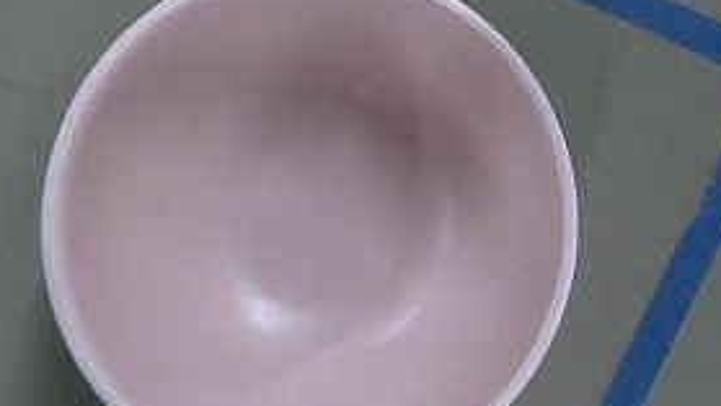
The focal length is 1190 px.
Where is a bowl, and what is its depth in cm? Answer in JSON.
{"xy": [311, 195], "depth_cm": 32.1}
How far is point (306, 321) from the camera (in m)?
0.314
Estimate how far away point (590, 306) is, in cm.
32.0
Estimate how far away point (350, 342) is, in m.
0.311
